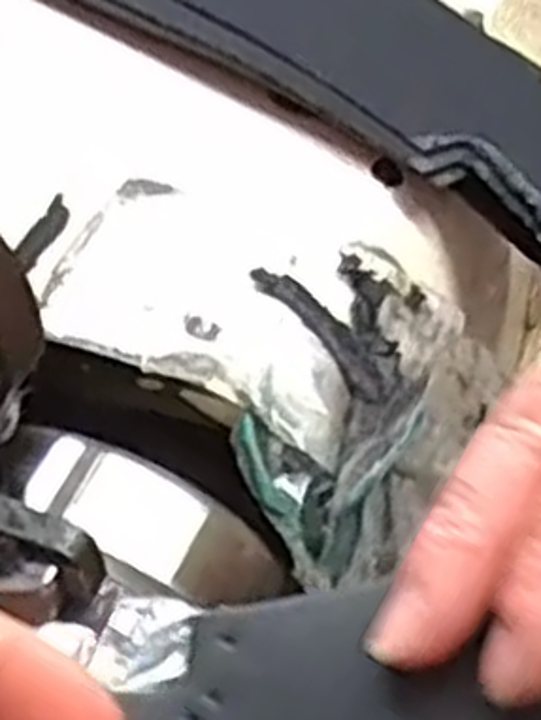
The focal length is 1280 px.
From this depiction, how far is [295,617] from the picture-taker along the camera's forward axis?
21.8cm

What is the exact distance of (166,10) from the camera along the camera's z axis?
38.3cm

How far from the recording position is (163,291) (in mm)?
324

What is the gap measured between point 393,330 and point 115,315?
68 millimetres

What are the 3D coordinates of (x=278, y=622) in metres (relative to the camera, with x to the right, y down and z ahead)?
(0.001, 0.045, 0.218)

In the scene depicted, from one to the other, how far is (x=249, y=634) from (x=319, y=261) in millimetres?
133

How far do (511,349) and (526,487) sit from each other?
26.4 centimetres

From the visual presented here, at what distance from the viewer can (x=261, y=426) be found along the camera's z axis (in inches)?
11.79

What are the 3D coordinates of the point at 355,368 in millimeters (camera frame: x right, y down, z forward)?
(21, 2, 313)

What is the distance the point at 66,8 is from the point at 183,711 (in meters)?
0.25

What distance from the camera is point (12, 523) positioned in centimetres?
25.6

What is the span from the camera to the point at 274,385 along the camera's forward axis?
303 mm

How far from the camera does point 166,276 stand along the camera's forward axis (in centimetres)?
32.7

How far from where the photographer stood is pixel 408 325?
12.85 inches

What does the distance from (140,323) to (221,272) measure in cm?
2.6

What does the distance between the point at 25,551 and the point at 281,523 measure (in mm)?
65

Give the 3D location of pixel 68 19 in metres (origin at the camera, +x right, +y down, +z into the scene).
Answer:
(-0.059, -0.100, 0.401)

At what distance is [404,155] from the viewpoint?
0.34m
